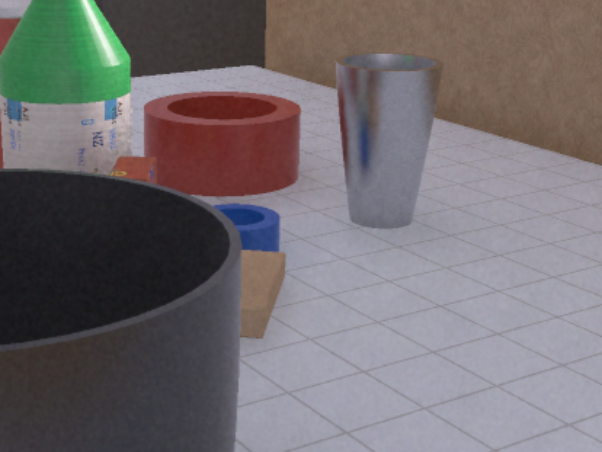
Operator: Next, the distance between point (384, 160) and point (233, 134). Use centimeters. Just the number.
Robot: 11.3
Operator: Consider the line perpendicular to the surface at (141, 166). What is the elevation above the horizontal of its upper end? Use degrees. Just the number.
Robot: 89
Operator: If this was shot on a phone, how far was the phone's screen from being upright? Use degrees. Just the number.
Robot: 18
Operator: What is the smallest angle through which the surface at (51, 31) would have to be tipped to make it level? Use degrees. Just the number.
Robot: 58
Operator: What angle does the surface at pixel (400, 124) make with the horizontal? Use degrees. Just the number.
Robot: 83
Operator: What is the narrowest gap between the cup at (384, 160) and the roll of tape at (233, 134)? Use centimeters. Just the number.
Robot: 5.9
